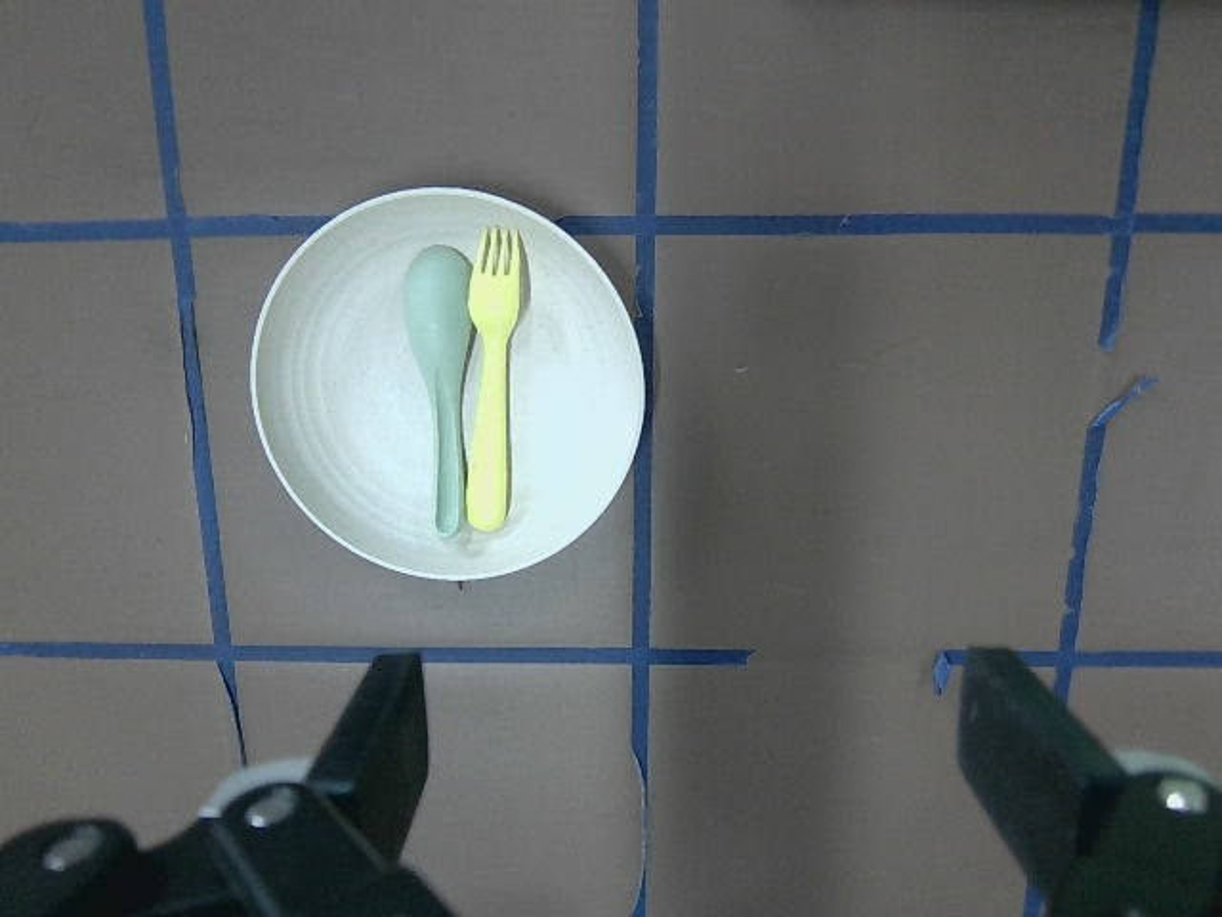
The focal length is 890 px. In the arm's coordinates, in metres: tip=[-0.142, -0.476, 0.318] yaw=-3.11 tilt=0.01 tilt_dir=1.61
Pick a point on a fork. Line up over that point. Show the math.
Fork: at (491, 384)
Where the gripper would land: (662, 400)
Gap right in the picture ≈ -0.088 m
Gap up in the picture ≈ 0.011 m
Picture right, in the arm's axes = (cos(yaw), sin(yaw)) = (cos(-3.11), sin(-3.11)) = (-1.000, -0.032)
Picture up, in the arm's axes = (-sin(yaw), cos(yaw)) = (0.032, -1.000)
Move = gap right × picture right + gap up × picture up = -0.088 × (-1.000, -0.032) + 0.011 × (0.032, -1.000) = (0.088, -0.008) m
Target = tip + move = (-0.142, -0.476) + (0.088, -0.008) = (-0.054, -0.484) m
Length of the move = √(0.088² + (-0.008)²) = 0.088 m
Lined up already (within 0.02 m)? 0.088 ≥ 0.02, so no
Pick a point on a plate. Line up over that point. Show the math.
Plate: at (344, 411)
Where the gripper would land: (662, 400)
Gap right in the picture ≈ -0.168 m
Gap up in the picture ≈ -0.004 m
Picture right, in the arm's axes = (cos(yaw), sin(yaw)) = (cos(-3.11), sin(-3.11)) = (-1.000, -0.032)
Picture up, in the arm's axes = (-sin(yaw), cos(yaw)) = (0.032, -1.000)
Move = gap right × picture right + gap up × picture up = -0.168 × (-1.000, -0.032) + (-0.004) × (0.032, -1.000) = (0.168, 0.009) m
Target = tip + move = (-0.142, -0.476) + (0.168, 0.009) = (0.026, -0.467) m
Length of the move = √(0.168² + 0.009²) = 0.168 m
Lined up already (within 0.02 m)? 0.168 ≥ 0.02, so no
